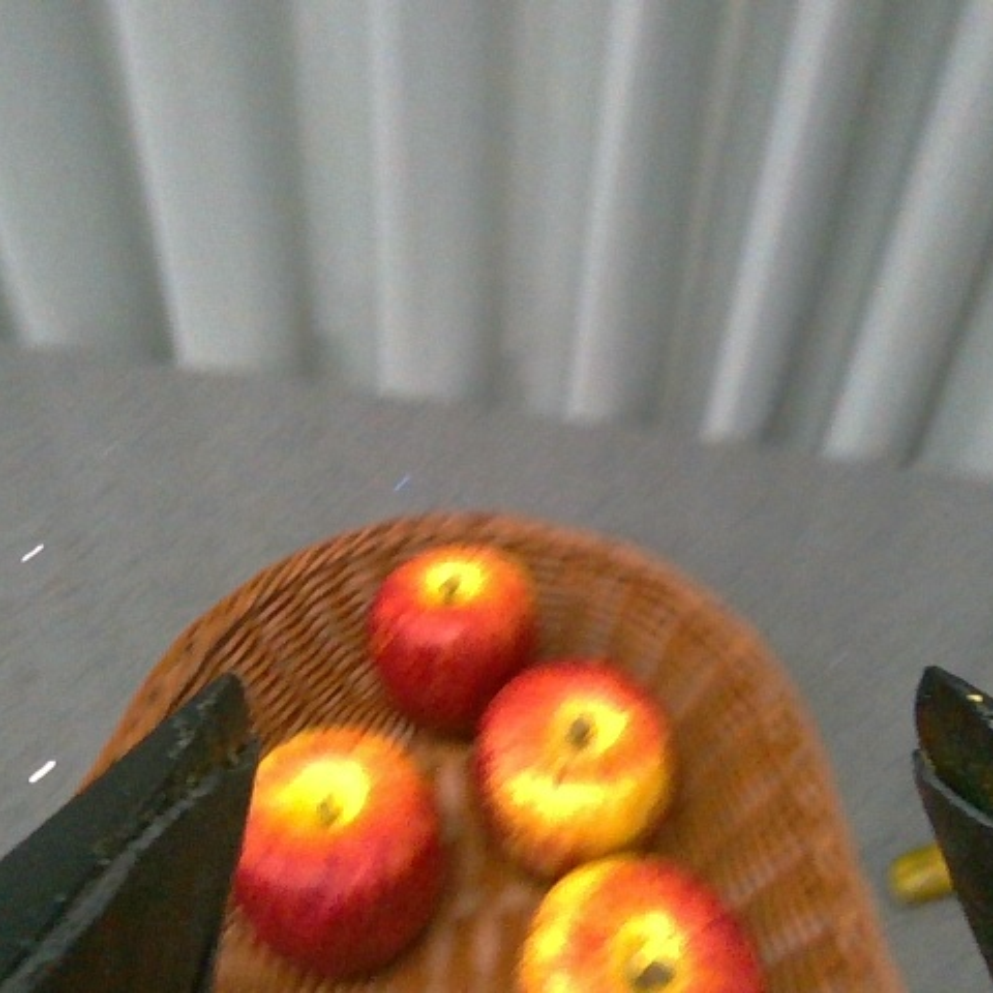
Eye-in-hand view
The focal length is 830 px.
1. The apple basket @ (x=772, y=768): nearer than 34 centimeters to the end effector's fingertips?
yes
